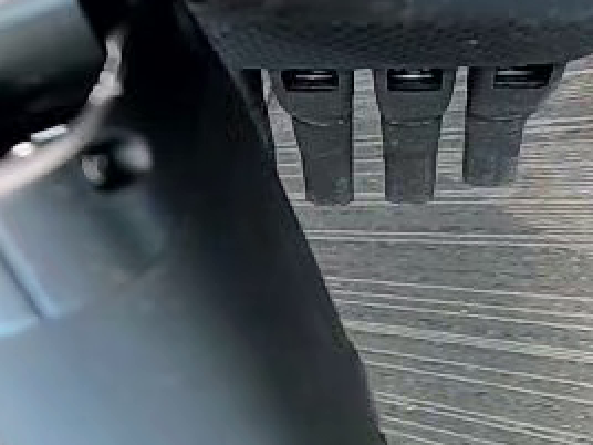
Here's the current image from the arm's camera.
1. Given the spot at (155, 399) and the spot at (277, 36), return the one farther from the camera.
Of the two, the spot at (155, 399) and the spot at (277, 36), the farther is the spot at (277, 36).
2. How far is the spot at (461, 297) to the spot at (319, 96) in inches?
Going straight from the spot at (461, 297) to the spot at (319, 96) covers 24.7 inches.
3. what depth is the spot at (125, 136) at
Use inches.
From the viewpoint of this photo, the spot at (125, 136) is 2.0 inches away.
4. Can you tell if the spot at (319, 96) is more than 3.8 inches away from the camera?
Yes.
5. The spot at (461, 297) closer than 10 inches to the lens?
No.
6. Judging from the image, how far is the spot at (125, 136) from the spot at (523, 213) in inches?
The vector from the spot at (125, 136) to the spot at (523, 213) has a length of 26.1 inches.
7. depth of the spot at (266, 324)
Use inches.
The spot at (266, 324) sits 2.4 inches from the camera.
